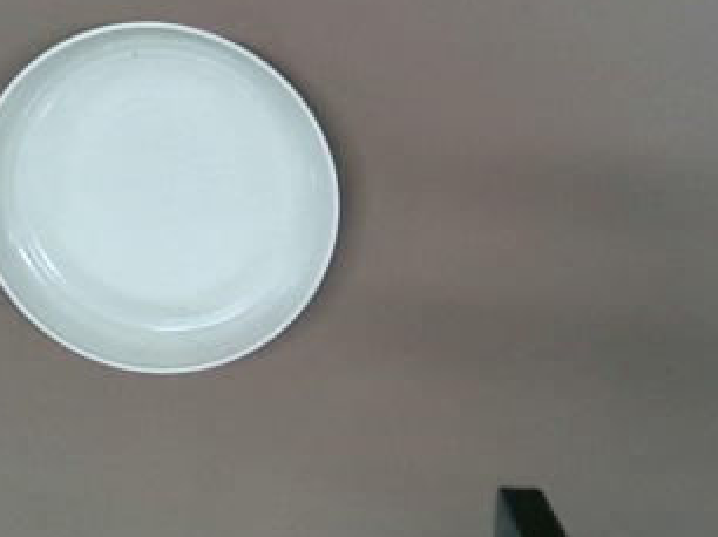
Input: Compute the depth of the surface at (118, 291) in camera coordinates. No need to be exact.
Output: 21 inches
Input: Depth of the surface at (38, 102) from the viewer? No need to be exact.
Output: 19 inches
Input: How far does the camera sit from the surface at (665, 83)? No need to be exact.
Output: 20 inches
